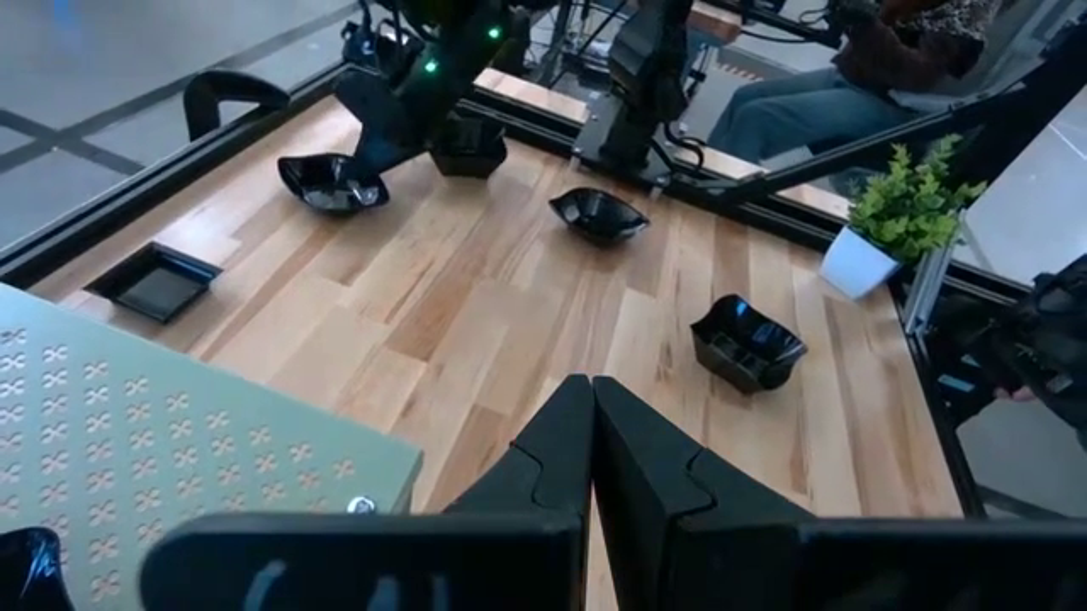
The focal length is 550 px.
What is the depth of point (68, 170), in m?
1.670
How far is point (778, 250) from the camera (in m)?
0.671
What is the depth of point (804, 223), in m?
0.699
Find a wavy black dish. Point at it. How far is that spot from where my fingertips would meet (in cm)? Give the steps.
Where the fingertips would meet: pixel (597, 406), depth ≈ 11.0 cm
Wavy black dish: pixel (749, 348), depth ≈ 48.7 cm
Ahead = object depth - fingertip depth = 48.7 - 11.0 = 37.7 cm
Right of the fingertips ≈ 17.0 cm
Down from the fingertips ≈ 1.5 cm
Distance = √(ahead² + right² + down²) = √(37.7² + 17.0² + 1.5²) = 41.4 cm
